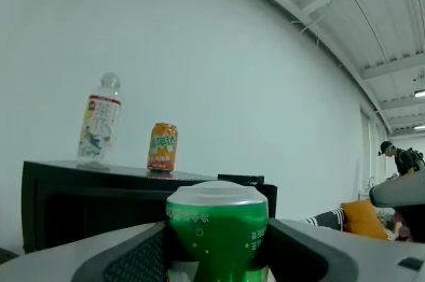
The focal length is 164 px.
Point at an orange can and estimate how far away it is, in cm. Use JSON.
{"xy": [163, 147], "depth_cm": 36.0}
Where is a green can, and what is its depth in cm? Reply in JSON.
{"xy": [218, 273], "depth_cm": 8.6}
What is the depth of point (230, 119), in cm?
100.5
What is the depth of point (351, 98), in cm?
226.8
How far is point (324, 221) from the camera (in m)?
1.35
